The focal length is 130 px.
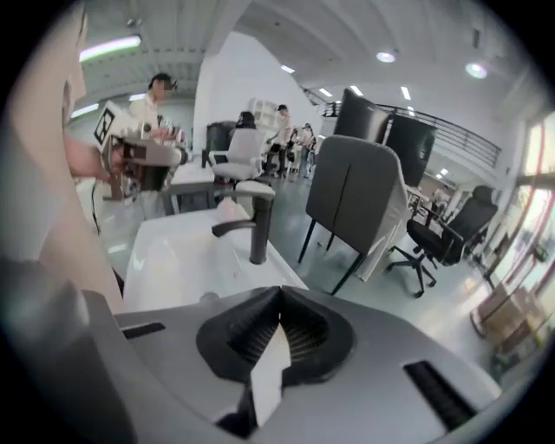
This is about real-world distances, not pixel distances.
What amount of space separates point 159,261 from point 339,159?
704 mm

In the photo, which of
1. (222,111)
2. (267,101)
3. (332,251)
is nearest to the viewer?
(332,251)

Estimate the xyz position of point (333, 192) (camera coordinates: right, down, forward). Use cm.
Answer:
(23.4, -12.3, 53.5)

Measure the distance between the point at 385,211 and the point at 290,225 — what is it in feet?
3.56

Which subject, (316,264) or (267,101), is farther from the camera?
(267,101)

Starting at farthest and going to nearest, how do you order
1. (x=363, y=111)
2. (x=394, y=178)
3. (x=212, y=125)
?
1. (x=212, y=125)
2. (x=363, y=111)
3. (x=394, y=178)

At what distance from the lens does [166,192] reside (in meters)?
0.71

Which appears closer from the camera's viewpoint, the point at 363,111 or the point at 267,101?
the point at 363,111

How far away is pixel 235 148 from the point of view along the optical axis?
1.54 m

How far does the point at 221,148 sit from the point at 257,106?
1.96 m

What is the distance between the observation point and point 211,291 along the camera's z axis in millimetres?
340

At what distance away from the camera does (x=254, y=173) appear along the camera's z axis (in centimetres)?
141.2

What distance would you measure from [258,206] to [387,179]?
0.41 m

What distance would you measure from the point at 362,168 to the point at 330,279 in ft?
2.64

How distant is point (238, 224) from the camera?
0.25 m

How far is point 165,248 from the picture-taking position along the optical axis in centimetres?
33.1

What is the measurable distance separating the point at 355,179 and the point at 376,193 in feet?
0.30

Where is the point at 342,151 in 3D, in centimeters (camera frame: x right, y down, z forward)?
(23.5, -26.3, 43.0)

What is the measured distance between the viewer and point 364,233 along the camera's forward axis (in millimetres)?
469

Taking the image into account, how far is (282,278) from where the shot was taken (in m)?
0.30

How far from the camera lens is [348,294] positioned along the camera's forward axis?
2.653 feet

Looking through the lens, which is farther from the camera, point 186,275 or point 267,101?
point 267,101

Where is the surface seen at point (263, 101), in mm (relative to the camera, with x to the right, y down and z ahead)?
(-425, -3182, 2731)
